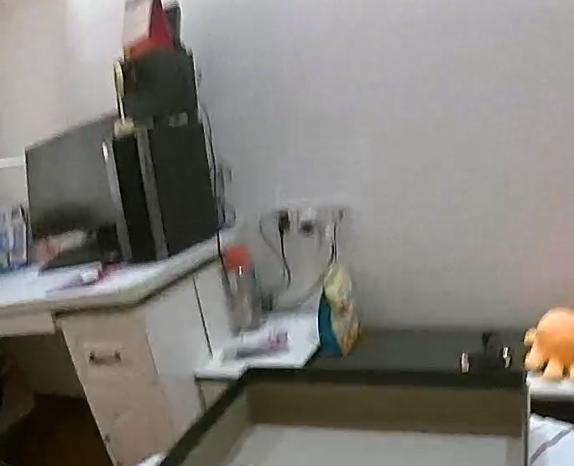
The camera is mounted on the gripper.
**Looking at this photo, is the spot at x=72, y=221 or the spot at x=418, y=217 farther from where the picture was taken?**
The spot at x=72, y=221.

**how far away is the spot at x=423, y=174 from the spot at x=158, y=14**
Approximately 88 centimeters.

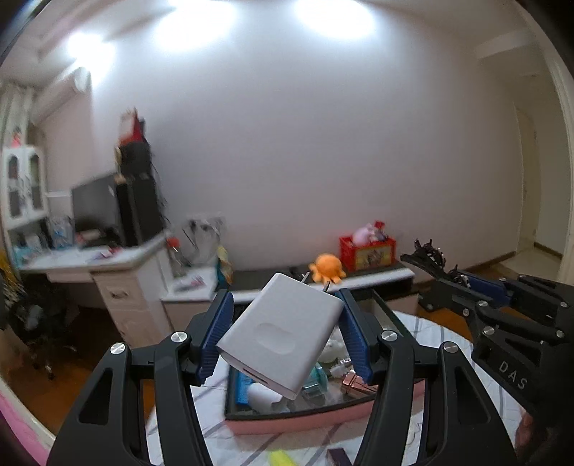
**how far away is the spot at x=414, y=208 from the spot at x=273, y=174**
Approximately 105 centimeters.

